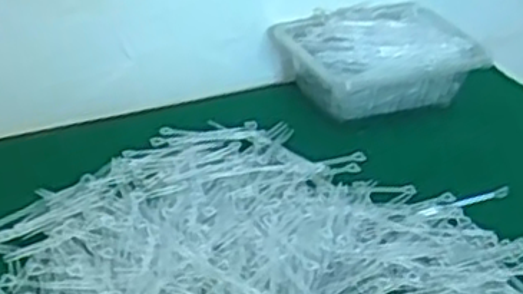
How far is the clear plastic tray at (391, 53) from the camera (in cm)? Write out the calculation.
Edges: (293, 79), (483, 47)
True size ≈ 18.4 cm
Size in the image = √((483 − 293)² + (79 − 47)²) = 193 px
Focal length ≈ 880 px
Depth = focal length × true size ÷ size in the image = 880 × 18.4 ÷ 193 = 83.9 cm
